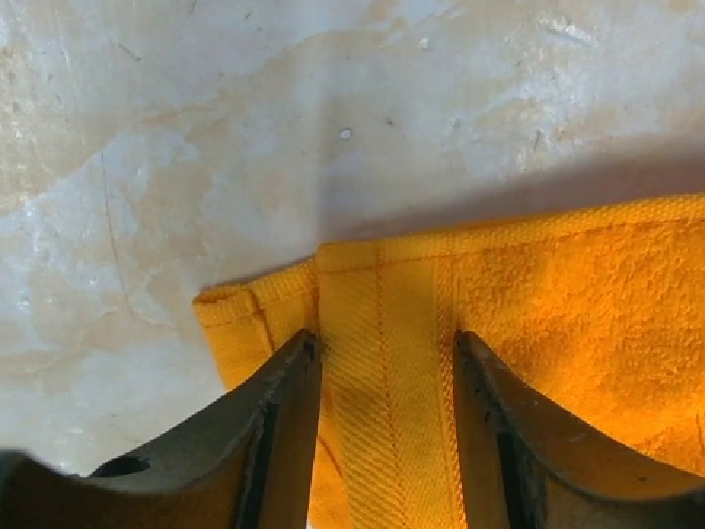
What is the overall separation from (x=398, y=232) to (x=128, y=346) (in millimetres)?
68

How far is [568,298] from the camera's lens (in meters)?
0.146

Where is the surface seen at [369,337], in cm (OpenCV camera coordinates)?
(0.4, 1.7, 14.7)

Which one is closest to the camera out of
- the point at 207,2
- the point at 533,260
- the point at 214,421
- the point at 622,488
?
the point at 622,488

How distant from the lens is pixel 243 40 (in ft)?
0.408

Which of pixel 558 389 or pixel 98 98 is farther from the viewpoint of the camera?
pixel 558 389

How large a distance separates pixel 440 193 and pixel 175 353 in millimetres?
73

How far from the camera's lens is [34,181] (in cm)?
13.2

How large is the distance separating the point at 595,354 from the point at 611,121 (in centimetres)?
5.6

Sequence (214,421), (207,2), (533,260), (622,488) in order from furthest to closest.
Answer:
(533,260) > (207,2) > (214,421) > (622,488)

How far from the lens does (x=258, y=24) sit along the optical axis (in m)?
0.124

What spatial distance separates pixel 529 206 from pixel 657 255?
3.2 cm

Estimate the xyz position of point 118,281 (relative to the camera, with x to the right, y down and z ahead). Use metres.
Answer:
(-0.052, 0.004, 0.143)

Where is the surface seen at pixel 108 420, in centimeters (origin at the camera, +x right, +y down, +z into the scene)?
(-6.0, 3.9, 15.8)

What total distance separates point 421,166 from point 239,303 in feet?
0.167

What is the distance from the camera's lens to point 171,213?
13.8 cm

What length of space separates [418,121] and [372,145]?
0.036ft

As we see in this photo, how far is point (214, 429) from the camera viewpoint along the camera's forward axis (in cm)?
9.0

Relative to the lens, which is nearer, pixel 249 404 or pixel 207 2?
pixel 249 404

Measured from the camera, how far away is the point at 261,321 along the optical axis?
5.70 inches

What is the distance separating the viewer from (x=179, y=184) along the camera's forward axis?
0.135 metres

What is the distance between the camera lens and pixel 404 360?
14.9cm

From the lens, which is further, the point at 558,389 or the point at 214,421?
the point at 558,389
